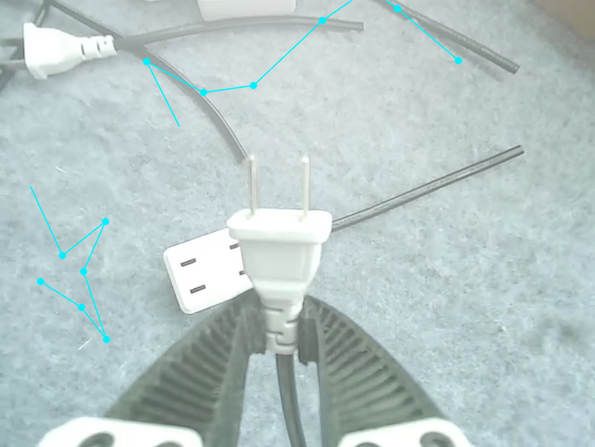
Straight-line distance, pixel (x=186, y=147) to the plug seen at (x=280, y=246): 0.128 m.
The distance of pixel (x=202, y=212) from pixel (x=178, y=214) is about 0.011 m.
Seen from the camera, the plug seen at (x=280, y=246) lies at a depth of 0.097 m.
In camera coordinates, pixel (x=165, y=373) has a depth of 0.085 m.
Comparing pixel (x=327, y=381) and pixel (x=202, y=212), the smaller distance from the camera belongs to pixel (x=327, y=381).
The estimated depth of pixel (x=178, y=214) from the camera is 0.200 m.
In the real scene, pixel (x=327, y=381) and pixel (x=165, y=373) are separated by 0.033 m, point to point.
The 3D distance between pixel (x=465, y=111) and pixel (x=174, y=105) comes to 0.152 m.
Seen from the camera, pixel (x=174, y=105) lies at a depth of 0.208 m.
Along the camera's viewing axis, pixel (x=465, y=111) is 0.226 m out.
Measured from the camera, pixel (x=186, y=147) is 0.205 m away.
